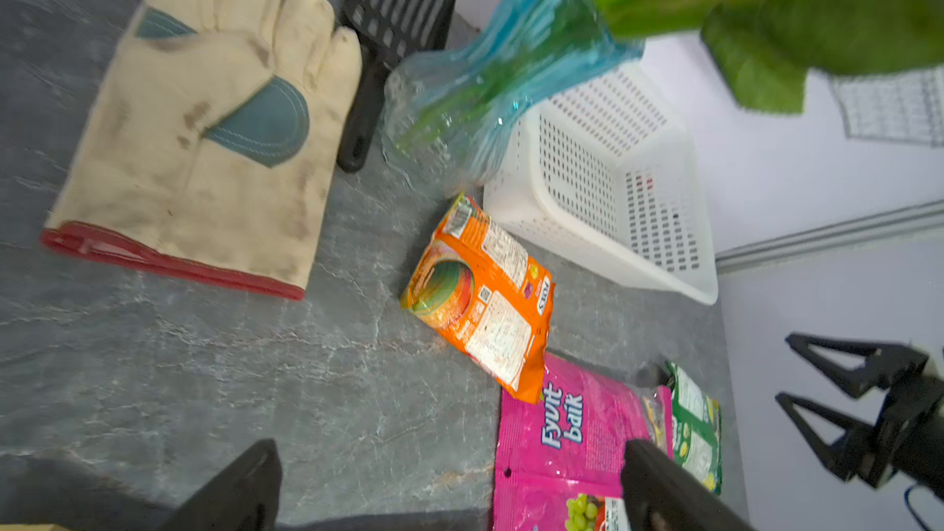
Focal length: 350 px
tool tip to the glove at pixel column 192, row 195 along axis: 5.8 inches.
the purple candy bag at pixel column 562, row 522 distance along gripper axis: 4.7 inches.
approach-axis distance from fingertips to the orange bag at pixel column 478, row 292: 8.0 inches.
the purple candy bag at pixel column 562, row 522 lateral offset from jaws: Right: 4.2 inches.
left/right shift for the orange bag at pixel column 478, row 292: Right: 1.2 inches.
fingertip-to-glove lateral offset: Left: 6.1 inches.
